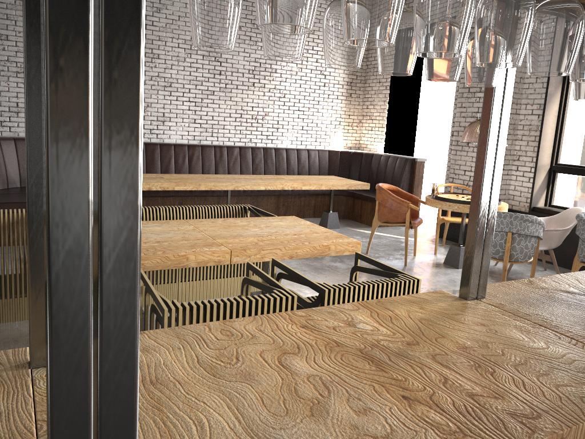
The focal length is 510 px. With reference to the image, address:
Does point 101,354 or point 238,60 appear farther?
point 238,60

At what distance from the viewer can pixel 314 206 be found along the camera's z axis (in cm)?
865

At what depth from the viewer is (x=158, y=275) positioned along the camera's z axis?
4163 millimetres

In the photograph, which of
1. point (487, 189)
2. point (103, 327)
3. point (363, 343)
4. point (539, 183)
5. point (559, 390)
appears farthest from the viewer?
point (539, 183)

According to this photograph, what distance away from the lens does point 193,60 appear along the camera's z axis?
26.9 ft

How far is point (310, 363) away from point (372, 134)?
891 centimetres

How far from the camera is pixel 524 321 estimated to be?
4.73ft

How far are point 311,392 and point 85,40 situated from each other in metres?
0.77

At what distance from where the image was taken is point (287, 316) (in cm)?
136

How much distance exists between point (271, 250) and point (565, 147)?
5.15 metres

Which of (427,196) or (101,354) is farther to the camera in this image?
(427,196)

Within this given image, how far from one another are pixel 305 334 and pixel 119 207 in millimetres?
868

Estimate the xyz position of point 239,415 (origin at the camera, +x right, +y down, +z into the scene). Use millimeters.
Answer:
(-94, 362, 887)

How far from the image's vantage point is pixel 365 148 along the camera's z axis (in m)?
9.90

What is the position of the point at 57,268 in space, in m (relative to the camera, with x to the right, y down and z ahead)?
(-0.21, 0.05, 0.45)

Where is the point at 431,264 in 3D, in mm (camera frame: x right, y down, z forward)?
(1672, 666, 6112)

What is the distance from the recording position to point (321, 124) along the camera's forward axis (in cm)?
957

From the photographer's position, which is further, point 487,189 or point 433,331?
point 487,189

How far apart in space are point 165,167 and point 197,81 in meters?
1.60

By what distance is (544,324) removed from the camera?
1426mm

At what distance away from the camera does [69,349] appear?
464 millimetres

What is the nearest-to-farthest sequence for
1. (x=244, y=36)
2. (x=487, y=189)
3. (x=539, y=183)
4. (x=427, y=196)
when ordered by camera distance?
(x=487, y=189) → (x=427, y=196) → (x=539, y=183) → (x=244, y=36)

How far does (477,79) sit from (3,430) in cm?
124
